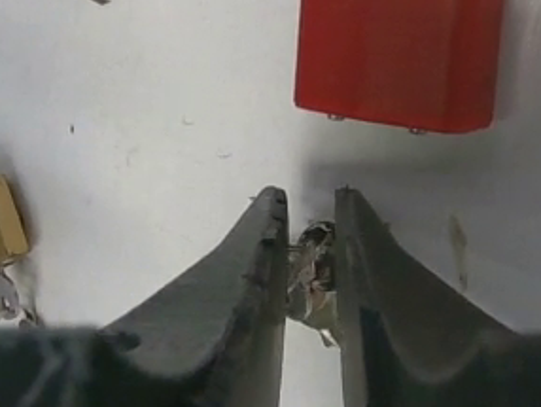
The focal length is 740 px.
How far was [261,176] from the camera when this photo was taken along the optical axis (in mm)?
167

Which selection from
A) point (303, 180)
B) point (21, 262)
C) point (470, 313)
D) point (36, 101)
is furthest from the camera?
point (21, 262)

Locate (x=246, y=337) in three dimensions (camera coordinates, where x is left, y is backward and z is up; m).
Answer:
(0.002, -0.079, -0.014)

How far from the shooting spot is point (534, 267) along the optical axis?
0.129 meters

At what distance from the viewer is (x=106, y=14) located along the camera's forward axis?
188mm

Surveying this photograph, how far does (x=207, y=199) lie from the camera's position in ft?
0.591

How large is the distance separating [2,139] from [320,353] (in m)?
0.127

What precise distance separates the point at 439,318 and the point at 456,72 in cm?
4.4

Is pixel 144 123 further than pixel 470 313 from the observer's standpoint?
Yes

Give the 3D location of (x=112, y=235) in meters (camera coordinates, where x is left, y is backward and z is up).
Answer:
(0.043, -0.209, -0.008)

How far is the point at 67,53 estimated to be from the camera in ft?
0.665

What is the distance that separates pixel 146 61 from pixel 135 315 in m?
0.106

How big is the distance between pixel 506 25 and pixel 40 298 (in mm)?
175

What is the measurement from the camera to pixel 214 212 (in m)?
0.180

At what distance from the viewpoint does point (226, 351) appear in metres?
0.072

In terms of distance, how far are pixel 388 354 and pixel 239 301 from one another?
24 mm

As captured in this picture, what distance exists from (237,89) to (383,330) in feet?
0.315

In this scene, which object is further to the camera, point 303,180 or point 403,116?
point 303,180

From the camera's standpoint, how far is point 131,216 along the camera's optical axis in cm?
20.1

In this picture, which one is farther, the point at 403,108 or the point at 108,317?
the point at 108,317

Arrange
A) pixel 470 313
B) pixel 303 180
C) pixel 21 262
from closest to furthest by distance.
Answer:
pixel 470 313 → pixel 303 180 → pixel 21 262

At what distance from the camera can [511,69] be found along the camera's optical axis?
0.402 ft

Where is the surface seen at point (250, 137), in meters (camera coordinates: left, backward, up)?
(0.004, -0.166, 0.015)
